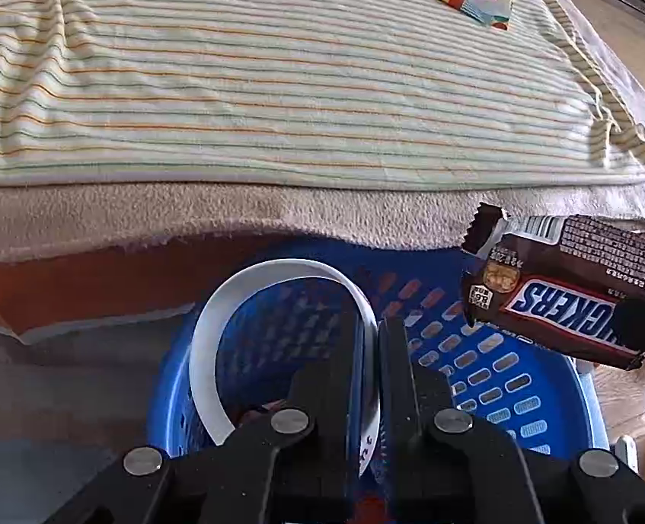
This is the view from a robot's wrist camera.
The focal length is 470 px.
Is the chocolate bar wrapper at 576,285 further away from the camera than the blue basket at 518,400?
a. Yes b. No
Answer: b.
Distance from the chocolate bar wrapper at 576,285 to the blue basket at 518,400?
a. 4.0 centimetres b. 19.0 centimetres c. 41.4 centimetres d. 8.7 centimetres
Answer: b.
Tell me how far into the scene the striped blanket at 229,49 sits, measured from the camera.
a. 22.9 centimetres b. 35.9 centimetres
Answer: a.
Depth to point 557,209, please.
a. 24.8 centimetres b. 17.4 centimetres c. 50.3 centimetres d. 35.3 centimetres
Answer: a.
Point 258,123 is how far from the camera?
a. 21.2 centimetres b. 14.6 centimetres
Answer: a.
Less than 10 centimetres from the camera: is that where point 539,464 is?
a. No b. Yes
Answer: b.
I'm trying to figure out if point 43,473 or point 379,162 is closer to the camera. Which?
a. point 43,473 b. point 379,162
Answer: b.
